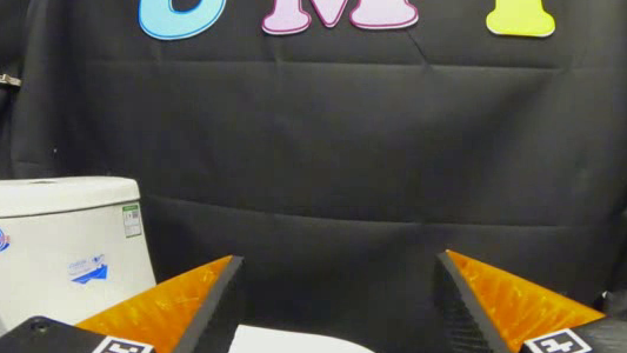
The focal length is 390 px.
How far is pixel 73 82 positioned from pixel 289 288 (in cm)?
94.5

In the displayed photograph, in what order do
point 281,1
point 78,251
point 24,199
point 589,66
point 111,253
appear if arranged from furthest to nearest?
1. point 281,1
2. point 589,66
3. point 111,253
4. point 78,251
5. point 24,199

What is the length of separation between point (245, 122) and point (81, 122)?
574mm

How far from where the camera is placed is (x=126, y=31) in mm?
959

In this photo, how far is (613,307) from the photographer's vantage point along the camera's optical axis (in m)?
0.686

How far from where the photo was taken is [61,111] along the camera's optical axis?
3.452 ft

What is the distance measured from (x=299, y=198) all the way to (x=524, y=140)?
50.5cm

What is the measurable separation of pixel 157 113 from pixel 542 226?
38.34 inches

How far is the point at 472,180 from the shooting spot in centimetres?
76.0

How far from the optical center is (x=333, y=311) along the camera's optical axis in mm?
862

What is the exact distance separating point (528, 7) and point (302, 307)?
0.954 meters

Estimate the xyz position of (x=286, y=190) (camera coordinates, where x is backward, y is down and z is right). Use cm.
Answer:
(-85.8, 3.6, -6.0)

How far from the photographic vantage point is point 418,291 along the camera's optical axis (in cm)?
81.2

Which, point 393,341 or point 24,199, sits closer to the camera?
point 24,199

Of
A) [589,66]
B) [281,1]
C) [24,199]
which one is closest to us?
[24,199]

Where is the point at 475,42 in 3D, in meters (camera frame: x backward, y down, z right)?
(-0.728, -0.318, 0.351)

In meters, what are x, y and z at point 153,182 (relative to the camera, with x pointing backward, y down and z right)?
(-0.950, 0.035, -0.415)

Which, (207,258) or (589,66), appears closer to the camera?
(589,66)

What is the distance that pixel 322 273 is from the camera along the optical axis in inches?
33.73

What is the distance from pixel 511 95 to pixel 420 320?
2.007ft

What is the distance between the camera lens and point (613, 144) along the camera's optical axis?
0.672 m

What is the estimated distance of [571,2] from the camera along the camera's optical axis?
2.161 feet
